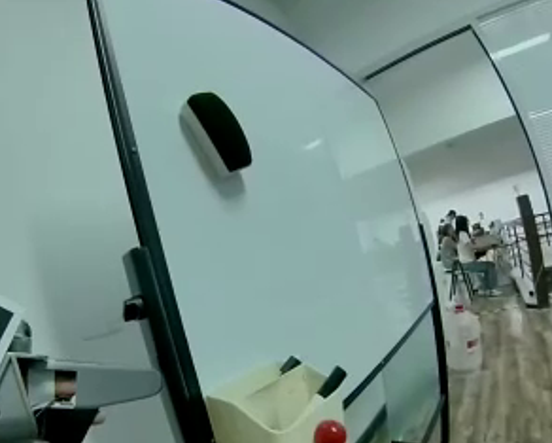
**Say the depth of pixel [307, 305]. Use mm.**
~438 mm

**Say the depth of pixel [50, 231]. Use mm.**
~565 mm

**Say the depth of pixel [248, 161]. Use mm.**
~393 mm

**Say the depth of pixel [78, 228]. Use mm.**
~626 mm

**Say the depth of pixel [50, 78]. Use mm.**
~700 mm

